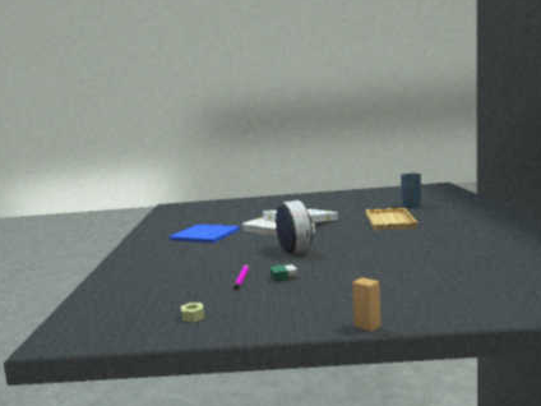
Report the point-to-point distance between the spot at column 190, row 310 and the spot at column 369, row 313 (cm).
20.9 centimeters
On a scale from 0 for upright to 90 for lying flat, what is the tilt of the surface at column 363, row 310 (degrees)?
0 deg
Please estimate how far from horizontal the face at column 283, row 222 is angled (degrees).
89 deg
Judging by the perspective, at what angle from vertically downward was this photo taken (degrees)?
79 deg
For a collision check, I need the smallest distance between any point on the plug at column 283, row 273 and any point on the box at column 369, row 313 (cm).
17.4 centimeters
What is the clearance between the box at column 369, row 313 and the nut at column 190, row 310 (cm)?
18.0 centimeters
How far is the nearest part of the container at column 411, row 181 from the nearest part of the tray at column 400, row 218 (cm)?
4.3 centimeters
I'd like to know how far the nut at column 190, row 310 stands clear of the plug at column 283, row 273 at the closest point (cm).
13.6 centimeters
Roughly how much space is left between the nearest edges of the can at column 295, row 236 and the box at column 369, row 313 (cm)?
26.3 centimeters
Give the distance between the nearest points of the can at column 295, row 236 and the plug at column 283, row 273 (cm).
7.6 centimeters
